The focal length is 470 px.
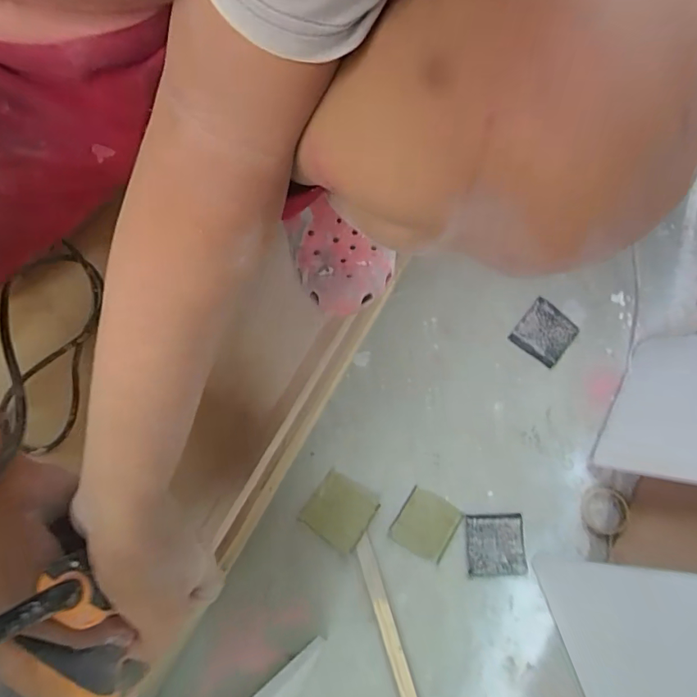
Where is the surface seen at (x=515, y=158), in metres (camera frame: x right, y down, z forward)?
(0.055, -0.063, 0.156)

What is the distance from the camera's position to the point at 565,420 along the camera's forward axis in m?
1.011

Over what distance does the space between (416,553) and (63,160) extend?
2.769 feet

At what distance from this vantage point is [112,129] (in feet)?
1.091

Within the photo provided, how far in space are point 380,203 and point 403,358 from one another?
2.696 ft

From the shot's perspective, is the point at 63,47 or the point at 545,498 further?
the point at 545,498

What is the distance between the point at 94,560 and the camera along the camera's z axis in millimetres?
247

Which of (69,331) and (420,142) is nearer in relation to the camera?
(420,142)

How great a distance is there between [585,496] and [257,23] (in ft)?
3.346

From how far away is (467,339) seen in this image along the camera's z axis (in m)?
1.023

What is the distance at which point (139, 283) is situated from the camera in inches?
9.89

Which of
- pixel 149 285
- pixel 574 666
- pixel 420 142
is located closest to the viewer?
pixel 420 142

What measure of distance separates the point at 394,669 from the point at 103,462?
81.6cm

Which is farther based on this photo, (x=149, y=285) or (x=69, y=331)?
(x=69, y=331)

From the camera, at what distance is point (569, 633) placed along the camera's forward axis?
0.868m

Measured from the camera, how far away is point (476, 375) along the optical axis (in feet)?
3.290

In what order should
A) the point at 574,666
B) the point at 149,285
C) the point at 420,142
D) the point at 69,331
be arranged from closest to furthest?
the point at 420,142 < the point at 149,285 < the point at 69,331 < the point at 574,666

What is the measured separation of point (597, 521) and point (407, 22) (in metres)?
0.998

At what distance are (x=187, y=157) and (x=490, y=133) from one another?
15.4cm

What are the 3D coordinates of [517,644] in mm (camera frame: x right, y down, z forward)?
(314, 550, 877)

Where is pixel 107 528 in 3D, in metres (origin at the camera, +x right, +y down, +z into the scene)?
(-0.126, 0.095, 0.248)

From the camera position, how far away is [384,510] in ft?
3.034

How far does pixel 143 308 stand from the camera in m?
0.250
